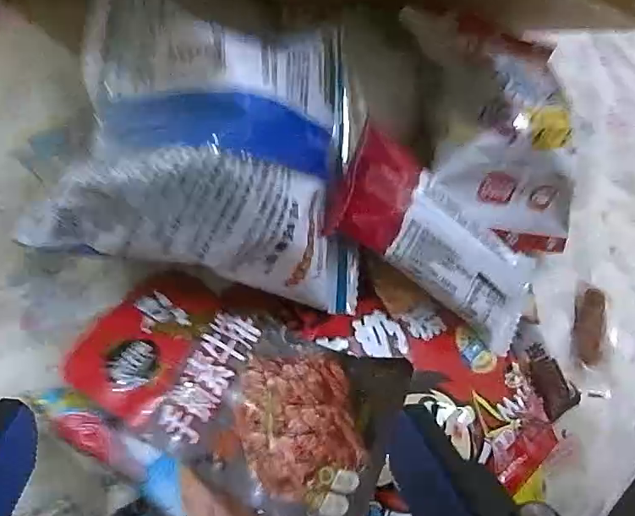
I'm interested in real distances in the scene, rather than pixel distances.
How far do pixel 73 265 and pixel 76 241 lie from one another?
0.099 ft

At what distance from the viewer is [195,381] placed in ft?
0.471

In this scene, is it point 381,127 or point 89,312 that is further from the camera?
point 381,127

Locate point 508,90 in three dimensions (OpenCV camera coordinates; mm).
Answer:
(81, -67, 196)

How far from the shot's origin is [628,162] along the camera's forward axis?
0.309 metres

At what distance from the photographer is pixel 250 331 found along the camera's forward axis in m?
0.159

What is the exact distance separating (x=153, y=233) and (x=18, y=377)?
0.070 m

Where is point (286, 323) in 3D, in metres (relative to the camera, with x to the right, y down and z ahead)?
(-0.010, 0.021, 0.172)

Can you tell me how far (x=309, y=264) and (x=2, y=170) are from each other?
0.107 m

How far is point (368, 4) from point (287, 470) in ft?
0.626

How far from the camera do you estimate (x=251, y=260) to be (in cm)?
15.6

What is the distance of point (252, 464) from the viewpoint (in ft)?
0.428

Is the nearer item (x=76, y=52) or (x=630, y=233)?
(x=76, y=52)

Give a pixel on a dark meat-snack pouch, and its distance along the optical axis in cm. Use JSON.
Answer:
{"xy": [284, 421], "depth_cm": 13.7}

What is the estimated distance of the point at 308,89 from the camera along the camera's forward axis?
0.155 meters

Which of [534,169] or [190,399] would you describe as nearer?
[190,399]

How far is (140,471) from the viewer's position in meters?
0.128

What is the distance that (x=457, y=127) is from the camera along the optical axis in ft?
0.671
